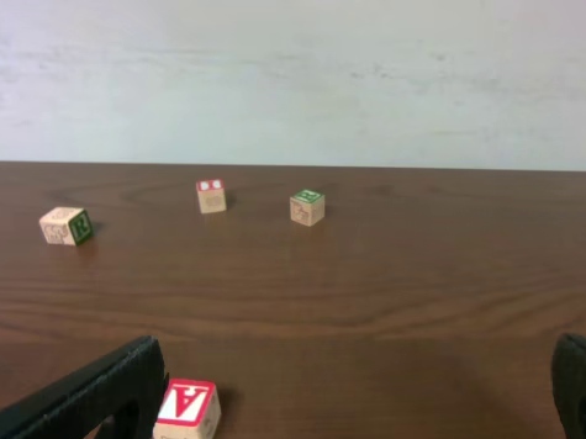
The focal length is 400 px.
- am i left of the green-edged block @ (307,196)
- no
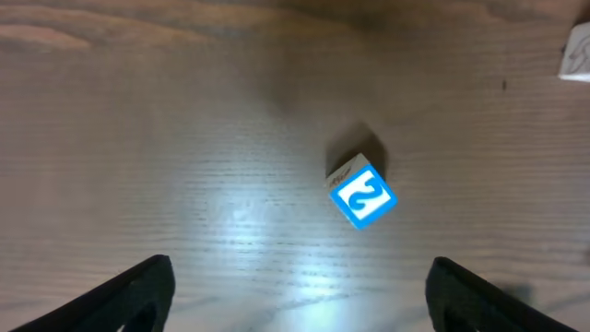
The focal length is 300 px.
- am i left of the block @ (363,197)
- yes
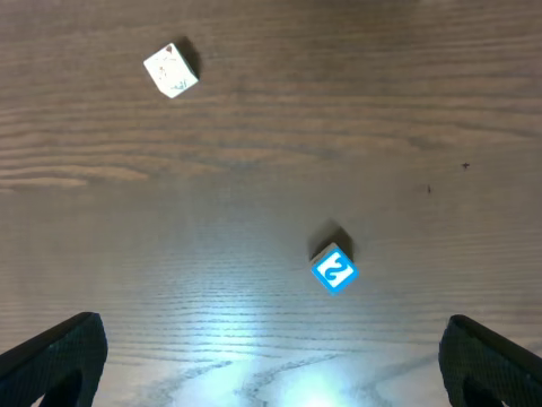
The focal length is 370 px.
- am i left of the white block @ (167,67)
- no
